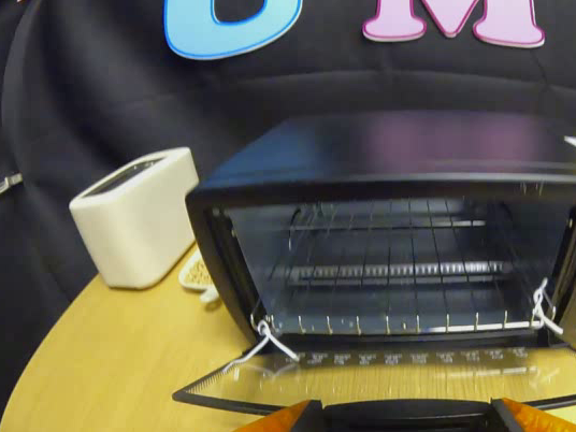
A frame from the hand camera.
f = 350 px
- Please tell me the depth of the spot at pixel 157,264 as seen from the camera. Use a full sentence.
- The camera sees the spot at pixel 157,264 at a depth of 47.4 cm.
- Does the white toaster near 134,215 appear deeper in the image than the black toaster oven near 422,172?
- Yep.
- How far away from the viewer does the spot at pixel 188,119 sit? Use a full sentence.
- The spot at pixel 188,119 is at a depth of 71.2 cm.
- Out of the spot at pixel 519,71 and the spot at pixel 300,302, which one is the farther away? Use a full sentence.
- Ranking the spot at pixel 519,71 and the spot at pixel 300,302 by depth, the farther comes out as the spot at pixel 519,71.
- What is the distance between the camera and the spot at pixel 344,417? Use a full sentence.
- The spot at pixel 344,417 lies at roughly 12.8 cm from the camera.
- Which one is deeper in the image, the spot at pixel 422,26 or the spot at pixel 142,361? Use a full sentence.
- Of the spot at pixel 142,361 and the spot at pixel 422,26, the camera is farther from the spot at pixel 422,26.
